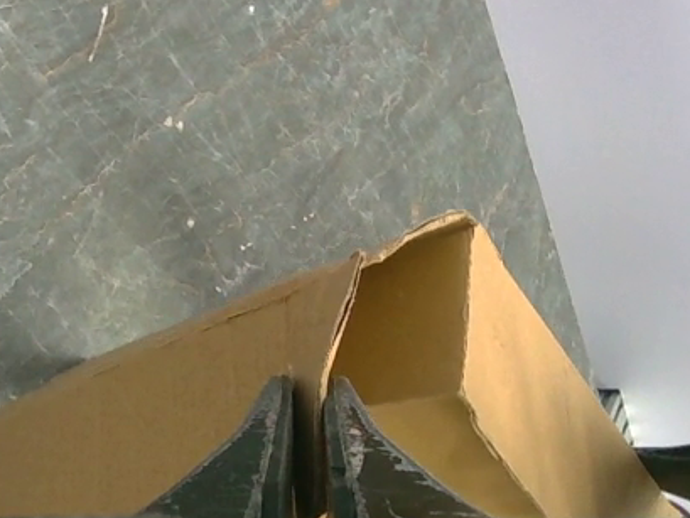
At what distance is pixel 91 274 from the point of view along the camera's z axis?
296 millimetres

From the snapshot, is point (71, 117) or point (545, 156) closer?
point (71, 117)

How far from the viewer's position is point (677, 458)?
29.7 centimetres

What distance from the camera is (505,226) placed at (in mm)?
664

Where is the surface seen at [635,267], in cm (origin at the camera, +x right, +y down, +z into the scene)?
(33.7, 1.1, 78.1)

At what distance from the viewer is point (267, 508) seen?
0.08m

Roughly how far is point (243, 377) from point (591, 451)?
17.2 cm

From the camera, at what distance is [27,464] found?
0.21m

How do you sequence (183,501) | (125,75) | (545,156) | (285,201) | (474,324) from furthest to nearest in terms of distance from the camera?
(545,156), (285,201), (125,75), (474,324), (183,501)

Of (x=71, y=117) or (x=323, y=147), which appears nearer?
(x=71, y=117)

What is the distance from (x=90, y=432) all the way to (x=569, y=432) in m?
0.17

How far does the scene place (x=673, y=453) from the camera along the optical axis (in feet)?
0.99

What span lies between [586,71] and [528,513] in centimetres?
61.8

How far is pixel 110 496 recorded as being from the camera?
177mm

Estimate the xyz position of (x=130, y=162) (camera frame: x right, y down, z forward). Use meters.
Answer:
(-0.106, -0.047, 0.323)

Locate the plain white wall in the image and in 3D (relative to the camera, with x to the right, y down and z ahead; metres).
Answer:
(672, 103), at (0.333, -0.157, 0.695)

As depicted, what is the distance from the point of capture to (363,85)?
1.638 ft

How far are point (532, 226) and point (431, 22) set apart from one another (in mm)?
244
